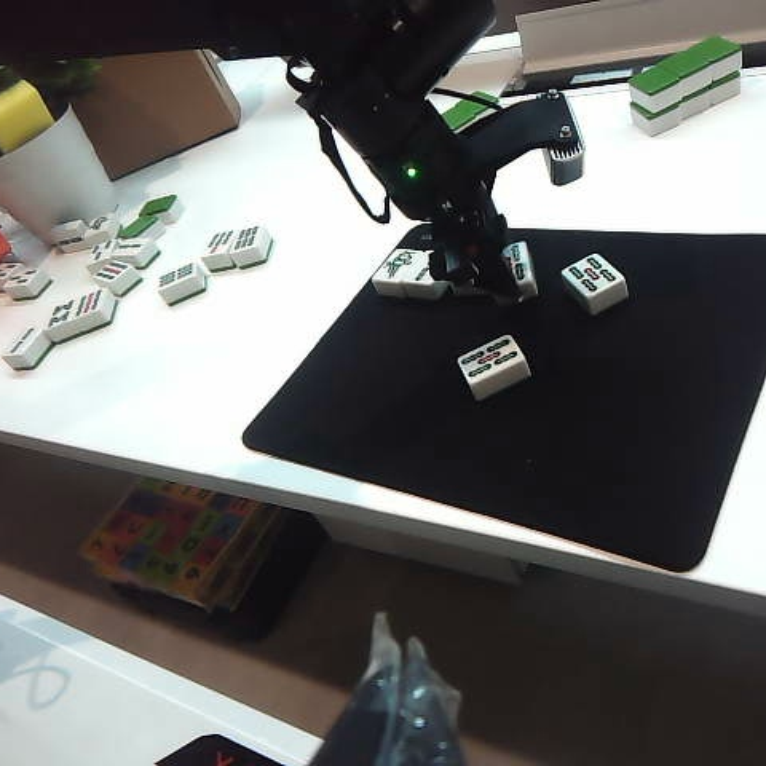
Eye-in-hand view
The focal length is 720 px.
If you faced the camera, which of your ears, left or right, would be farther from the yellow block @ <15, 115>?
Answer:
Left.
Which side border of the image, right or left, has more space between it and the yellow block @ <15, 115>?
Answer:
Right.
